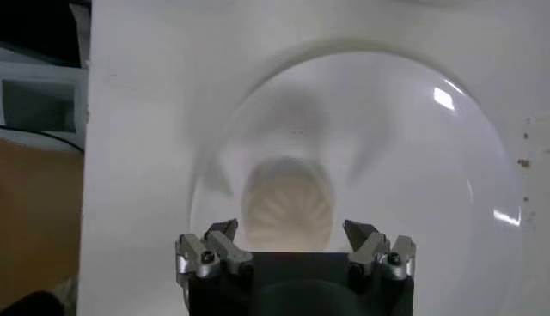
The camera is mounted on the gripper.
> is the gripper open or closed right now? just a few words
it's open
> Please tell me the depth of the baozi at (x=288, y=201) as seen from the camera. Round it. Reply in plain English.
Depth: 27cm.
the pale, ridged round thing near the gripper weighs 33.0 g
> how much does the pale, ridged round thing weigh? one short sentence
it weighs 33.0 g.
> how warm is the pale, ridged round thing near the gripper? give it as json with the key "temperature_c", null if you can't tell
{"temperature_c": null}
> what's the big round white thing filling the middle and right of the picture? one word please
plate
